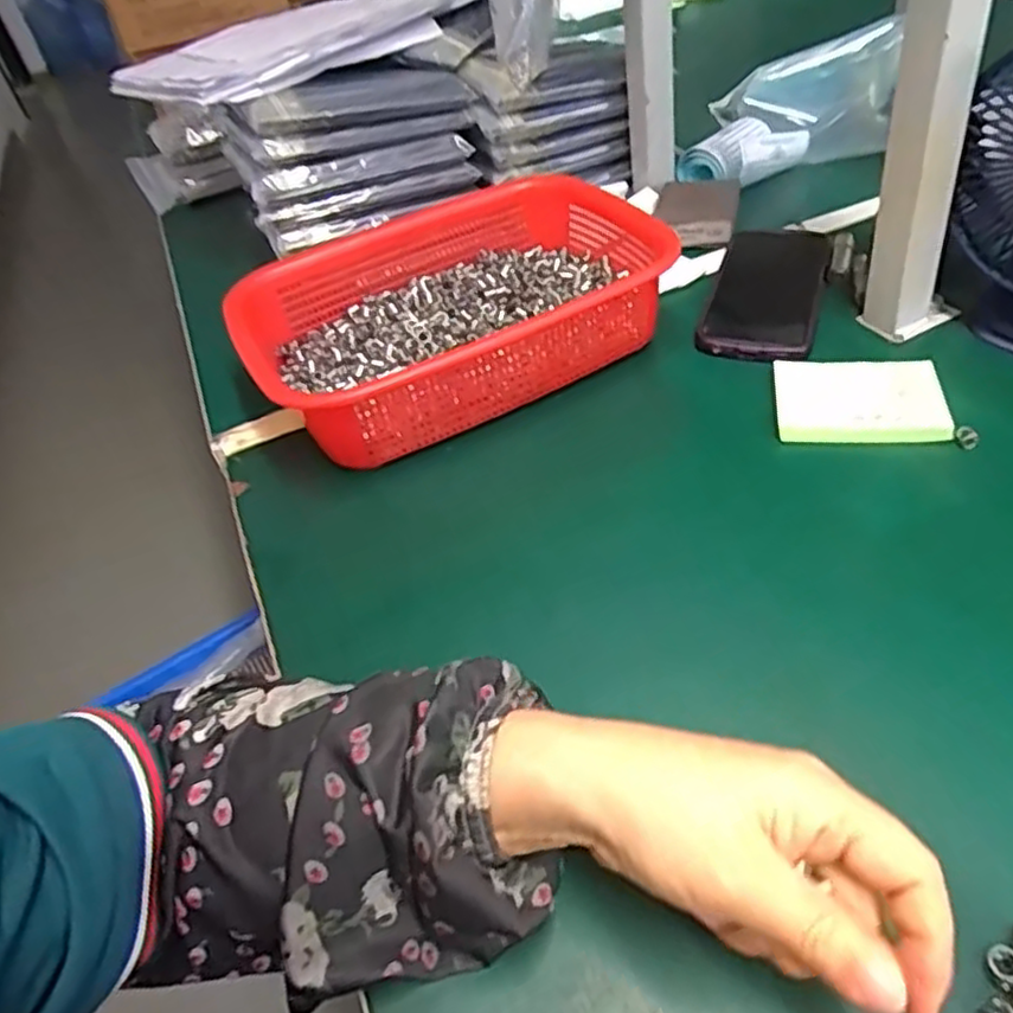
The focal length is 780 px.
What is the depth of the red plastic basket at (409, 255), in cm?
55.7
